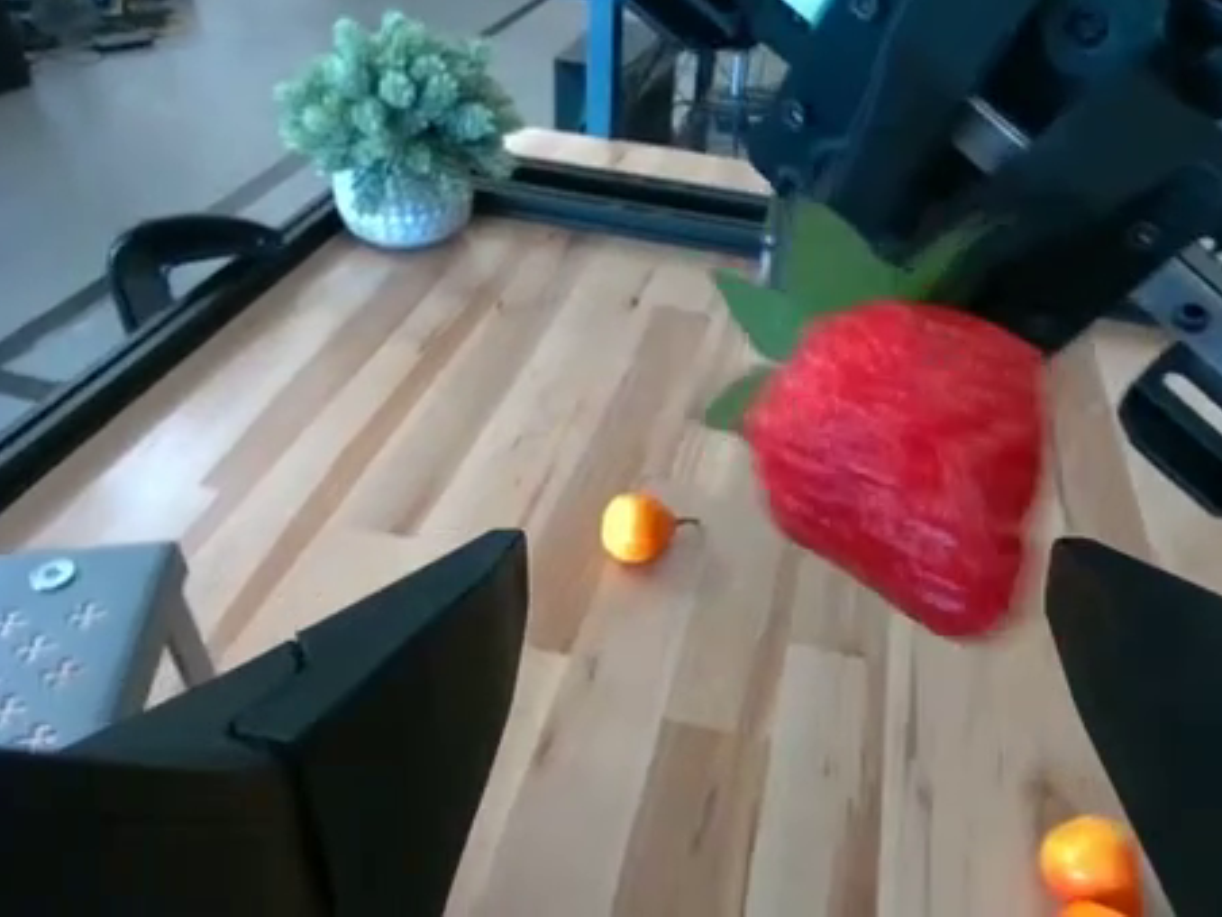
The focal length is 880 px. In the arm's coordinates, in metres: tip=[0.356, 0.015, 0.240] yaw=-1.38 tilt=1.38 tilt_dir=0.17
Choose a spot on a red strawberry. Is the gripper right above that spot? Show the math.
Red strawberry: pixel (896, 417)
Going straight down, the gripper lands at: (791, 589)
Offset right in the image: about 0.003 m
Offset up in the image: about -0.015 m (as if seen from straight overhead; perspective puts the point's pixel above the landing spot)
Image right, in the arm's axes = (cos(yaw), sin(yaw)) = (cos(-1.38), sin(-1.38)) = (0.190, -0.982)
Image up, in the arm's axes = (-sin(yaw), cos(yaw)) = (0.982, 0.190)
Move = offset right * image right + offset up * image up = 0.003 * (0.190, -0.982) + (-0.015) * (0.982, 0.190) = (-0.014, -0.006) m
Goal = tip + move = (0.356, 0.015) + (-0.014, -0.006) = (0.342, 0.009) m
Distance to move = sqrt((-0.014)^2 + (-0.006)^2) = 0.015 m
Lined up (within 0.02 m)? 0.015 < 0.02, so yes
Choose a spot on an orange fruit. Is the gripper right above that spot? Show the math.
Orange fruit: pixel (642, 523)
Going straight down, the gripper lands at: (791, 589)
Offset right in the image: about -0.026 m
Offset up in the image: about 0.238 m
Image right, in the arm's axes = (cos(yaw), sin(yaw)) = (cos(-1.38), sin(-1.38)) = (0.190, -0.982)
Image up, in the arm's axes = (-sin(yaw), cos(yaw)) = (0.982, 0.190)
Move = offset right * image right + offset up * image up = -0.026 * (0.190, -0.982) + 0.238 * (0.982, 0.190) = (0.229, 0.071) m
Goal = tip + move = (0.356, 0.015) + (0.229, 0.071) = (0.585, 0.086) m
Distance to move = sqrt(0.229^2 + 0.071^2) = 0.240 m
Lined up (within 0.02 m)? 0.240 >= 0.02, so no
